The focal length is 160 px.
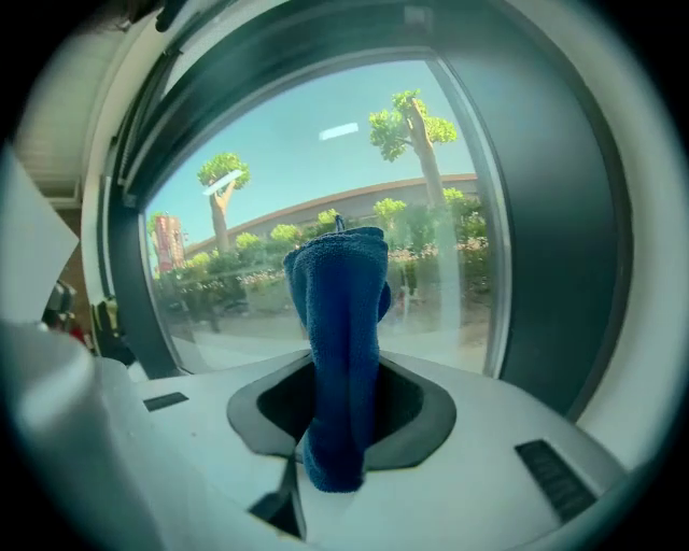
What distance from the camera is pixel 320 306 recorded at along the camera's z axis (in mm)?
85

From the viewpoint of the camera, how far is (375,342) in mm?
80

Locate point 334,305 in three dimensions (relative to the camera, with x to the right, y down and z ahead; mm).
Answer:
(-6, 17, 83)

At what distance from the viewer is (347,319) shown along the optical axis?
0.267ft

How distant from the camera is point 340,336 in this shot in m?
0.080

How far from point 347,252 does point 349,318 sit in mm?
34

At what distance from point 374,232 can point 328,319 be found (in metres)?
0.056

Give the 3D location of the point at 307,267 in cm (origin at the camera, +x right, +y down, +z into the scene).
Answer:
(-2.1, -0.3, 9.0)

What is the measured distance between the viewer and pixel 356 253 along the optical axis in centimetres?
8.4

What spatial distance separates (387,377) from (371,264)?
0.059 metres

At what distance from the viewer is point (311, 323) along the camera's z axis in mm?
86

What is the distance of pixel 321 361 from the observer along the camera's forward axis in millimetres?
80

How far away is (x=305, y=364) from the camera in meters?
0.076
